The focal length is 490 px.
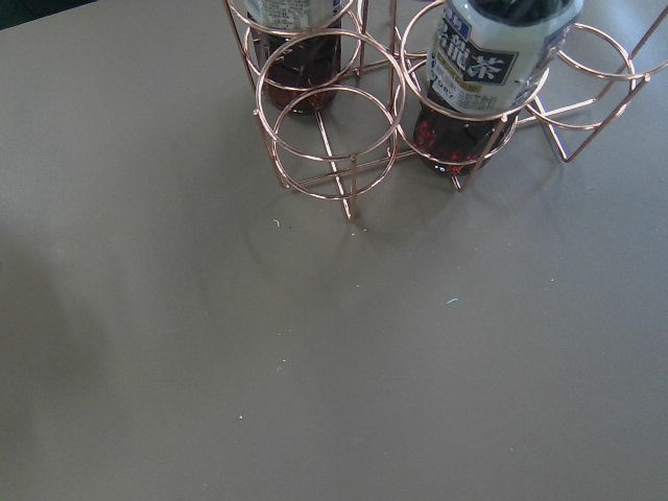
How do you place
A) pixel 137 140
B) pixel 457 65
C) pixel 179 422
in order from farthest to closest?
1. pixel 137 140
2. pixel 179 422
3. pixel 457 65

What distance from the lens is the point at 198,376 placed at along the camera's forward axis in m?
0.35

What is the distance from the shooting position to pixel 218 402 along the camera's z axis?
1.144ft

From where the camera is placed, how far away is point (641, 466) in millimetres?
327

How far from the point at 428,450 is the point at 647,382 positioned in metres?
0.16

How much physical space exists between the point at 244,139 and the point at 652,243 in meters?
0.33

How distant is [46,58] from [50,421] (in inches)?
12.12

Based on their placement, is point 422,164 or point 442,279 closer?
point 442,279

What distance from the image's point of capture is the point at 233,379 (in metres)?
0.35

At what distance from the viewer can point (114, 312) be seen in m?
0.37

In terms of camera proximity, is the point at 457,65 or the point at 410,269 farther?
the point at 410,269

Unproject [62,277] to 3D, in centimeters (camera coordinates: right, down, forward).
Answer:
(-21.1, 1.8, 37.6)

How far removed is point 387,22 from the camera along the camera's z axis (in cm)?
42.7

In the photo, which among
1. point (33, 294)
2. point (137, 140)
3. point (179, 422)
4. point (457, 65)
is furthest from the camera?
point (137, 140)

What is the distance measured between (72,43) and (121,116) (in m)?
0.09

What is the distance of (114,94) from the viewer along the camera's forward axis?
416mm

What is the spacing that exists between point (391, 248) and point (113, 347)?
0.22 metres

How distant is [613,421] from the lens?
33.5cm

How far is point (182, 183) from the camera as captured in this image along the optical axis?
39.3cm

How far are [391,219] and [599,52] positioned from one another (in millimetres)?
235

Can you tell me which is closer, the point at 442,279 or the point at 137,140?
the point at 442,279

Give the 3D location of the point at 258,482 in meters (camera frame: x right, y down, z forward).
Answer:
(-0.052, 0.158, 0.334)

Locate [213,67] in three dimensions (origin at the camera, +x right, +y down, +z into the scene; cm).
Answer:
(-10.5, -16.1, 42.0)
